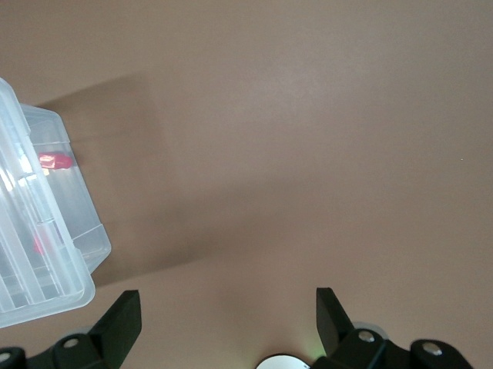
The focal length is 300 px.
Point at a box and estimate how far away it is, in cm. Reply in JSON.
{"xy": [54, 238], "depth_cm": 49.4}
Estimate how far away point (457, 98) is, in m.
0.57
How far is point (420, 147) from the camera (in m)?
0.59
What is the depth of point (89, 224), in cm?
63.6
